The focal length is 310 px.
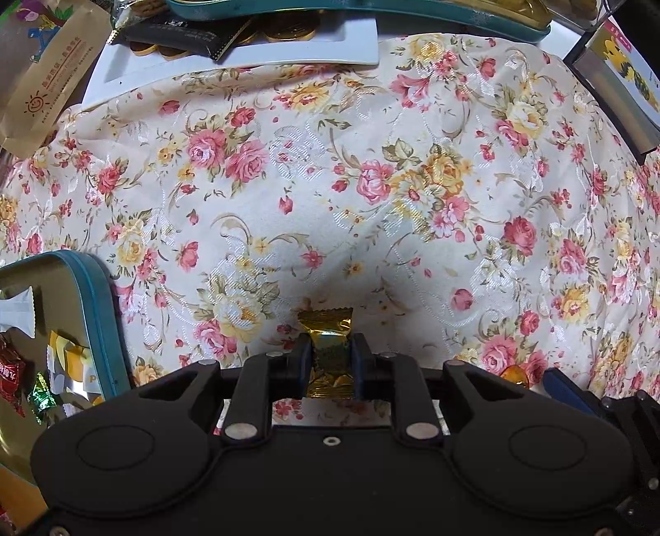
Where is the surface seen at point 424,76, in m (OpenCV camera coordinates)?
(0.057, -0.120, 0.160)

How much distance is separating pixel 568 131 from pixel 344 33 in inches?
6.88

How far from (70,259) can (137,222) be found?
0.053 metres

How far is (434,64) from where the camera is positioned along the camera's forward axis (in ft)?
0.515

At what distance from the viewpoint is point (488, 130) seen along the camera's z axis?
0.165 m

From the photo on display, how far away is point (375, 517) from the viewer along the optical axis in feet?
0.127

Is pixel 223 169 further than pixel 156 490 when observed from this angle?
Yes

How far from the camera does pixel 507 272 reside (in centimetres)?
16.4

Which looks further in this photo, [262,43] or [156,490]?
[262,43]

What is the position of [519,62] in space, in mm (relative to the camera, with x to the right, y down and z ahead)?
(134, -148, 153)

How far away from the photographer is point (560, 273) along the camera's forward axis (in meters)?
0.166

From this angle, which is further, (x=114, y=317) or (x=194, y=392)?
(x=114, y=317)

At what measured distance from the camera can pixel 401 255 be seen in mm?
167

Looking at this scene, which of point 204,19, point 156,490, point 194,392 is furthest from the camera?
point 204,19

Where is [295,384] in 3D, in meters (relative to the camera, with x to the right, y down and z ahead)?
(-0.012, 0.038, 0.096)

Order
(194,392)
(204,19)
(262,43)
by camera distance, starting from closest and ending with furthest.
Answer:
(194,392)
(204,19)
(262,43)

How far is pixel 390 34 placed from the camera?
6.19 inches

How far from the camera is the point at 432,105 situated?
16.4 centimetres

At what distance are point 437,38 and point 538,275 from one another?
0.549 feet

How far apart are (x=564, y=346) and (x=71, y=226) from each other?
1.205 feet

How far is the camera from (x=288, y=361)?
106 mm

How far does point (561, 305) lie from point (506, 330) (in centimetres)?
4.9

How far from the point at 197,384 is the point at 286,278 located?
3.61 inches
